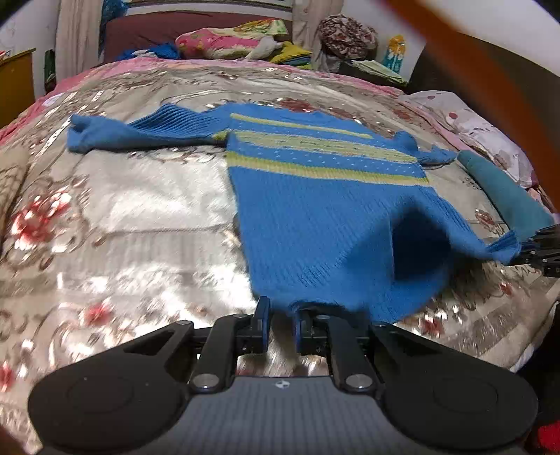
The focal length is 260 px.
> Estimate the distance from the camera to the point at <71, 131>.
0.303 m
> Measure how far the point at <420, 316> and the point at <276, 358> are from each other.
0.138 m
> The point at <309, 247> — depth?
0.227 m
> the point at <196, 344> or the point at <420, 316> nearer to camera
The point at <196, 344>
> Is the point at <380, 132> more distant from the camera than 1 m? (yes/no)
No
> What's the as-the-crow-flies distance from the point at <223, 49> to the point at <380, 132>?
1.404 m
> In terms of depth, which comes first from the camera: the point at <276, 358> or the point at <223, 49>?
The point at <276, 358>
